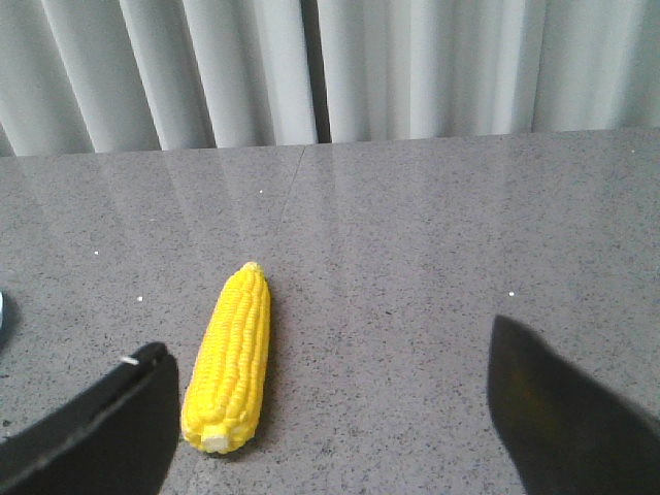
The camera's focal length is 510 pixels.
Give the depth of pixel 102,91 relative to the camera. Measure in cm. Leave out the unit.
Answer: 74.5
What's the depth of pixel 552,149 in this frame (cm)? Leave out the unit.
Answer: 65.4
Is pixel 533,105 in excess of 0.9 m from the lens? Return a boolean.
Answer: False
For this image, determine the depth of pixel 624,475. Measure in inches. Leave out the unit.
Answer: 2.7
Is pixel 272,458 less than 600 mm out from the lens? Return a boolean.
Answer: True
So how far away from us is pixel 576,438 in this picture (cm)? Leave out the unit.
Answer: 8.1
